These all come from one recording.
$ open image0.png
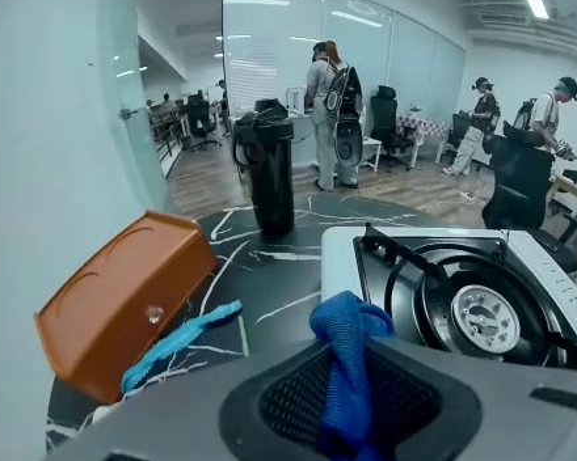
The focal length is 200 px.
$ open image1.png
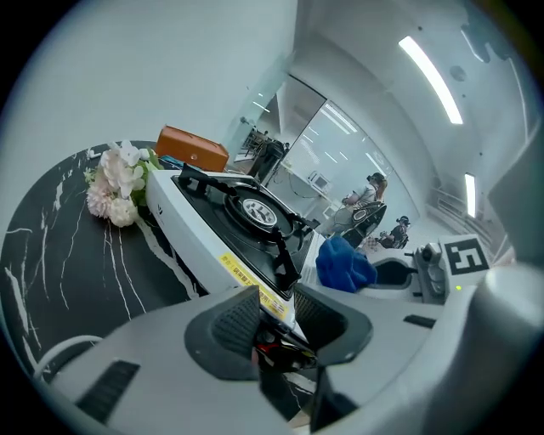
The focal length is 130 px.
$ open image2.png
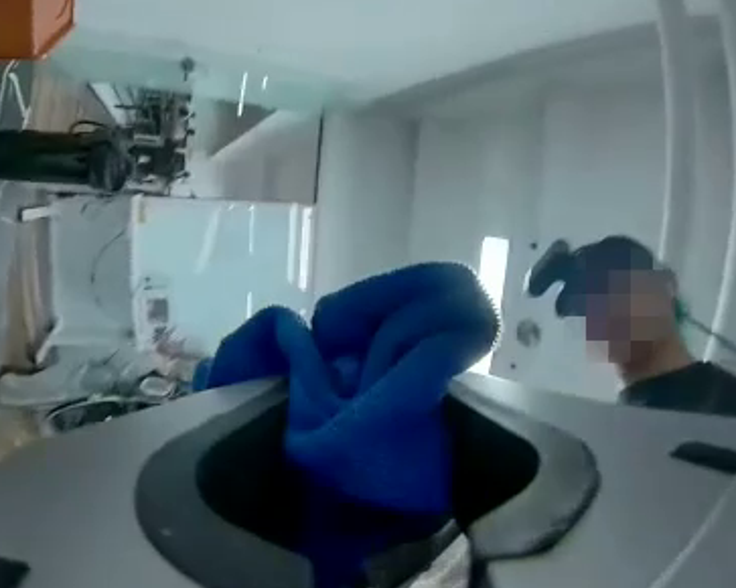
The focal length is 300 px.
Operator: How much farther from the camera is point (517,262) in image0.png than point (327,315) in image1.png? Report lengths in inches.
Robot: 3
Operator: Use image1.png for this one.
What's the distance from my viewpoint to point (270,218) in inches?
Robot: 9
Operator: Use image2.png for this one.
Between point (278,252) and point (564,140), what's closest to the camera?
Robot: point (564,140)
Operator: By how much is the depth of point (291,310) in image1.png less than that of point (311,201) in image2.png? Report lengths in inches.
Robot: 112
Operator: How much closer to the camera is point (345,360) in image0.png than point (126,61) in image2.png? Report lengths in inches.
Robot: 48
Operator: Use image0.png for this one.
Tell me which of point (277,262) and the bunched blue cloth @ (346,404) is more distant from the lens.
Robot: point (277,262)
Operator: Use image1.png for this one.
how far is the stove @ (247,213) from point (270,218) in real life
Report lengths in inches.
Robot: 2
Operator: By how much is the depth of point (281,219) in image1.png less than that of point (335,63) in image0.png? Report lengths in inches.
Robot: 51
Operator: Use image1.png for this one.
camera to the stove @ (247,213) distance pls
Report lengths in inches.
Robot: 8
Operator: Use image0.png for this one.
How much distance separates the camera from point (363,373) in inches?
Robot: 3
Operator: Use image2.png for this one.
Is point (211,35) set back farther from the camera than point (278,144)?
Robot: Nope
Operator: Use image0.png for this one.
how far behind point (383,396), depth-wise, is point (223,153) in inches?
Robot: 142
